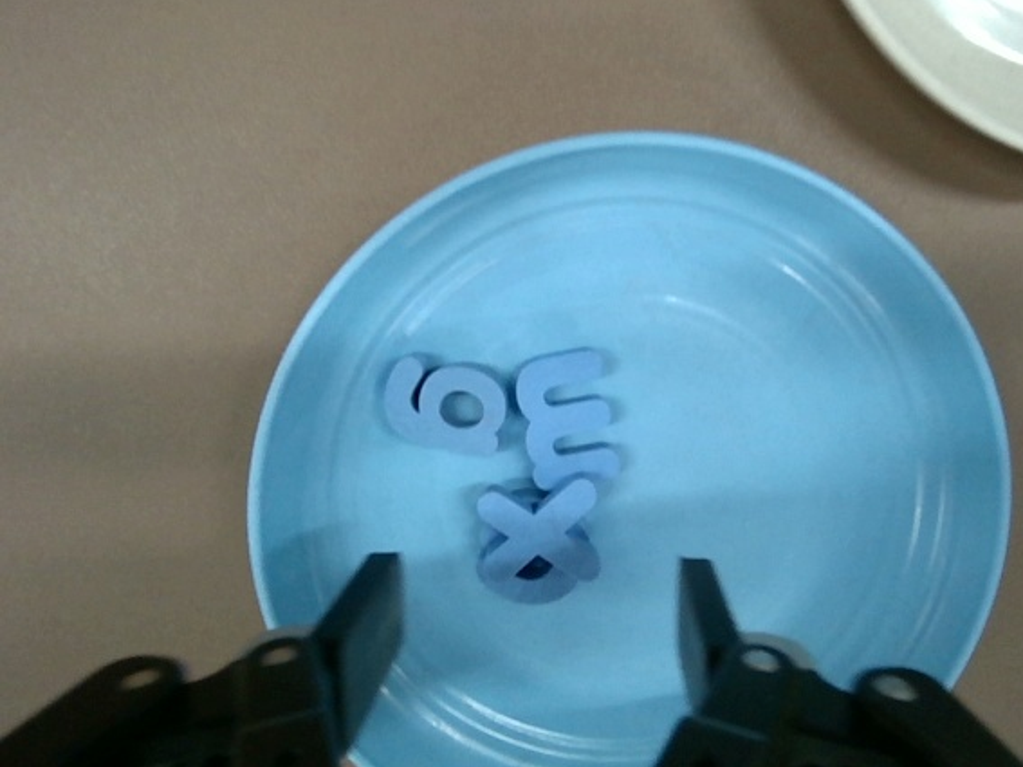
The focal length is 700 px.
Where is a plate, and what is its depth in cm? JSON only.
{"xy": [803, 434], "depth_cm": 19.9}
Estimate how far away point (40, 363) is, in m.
0.19
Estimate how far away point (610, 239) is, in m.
0.19
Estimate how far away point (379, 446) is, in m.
0.19
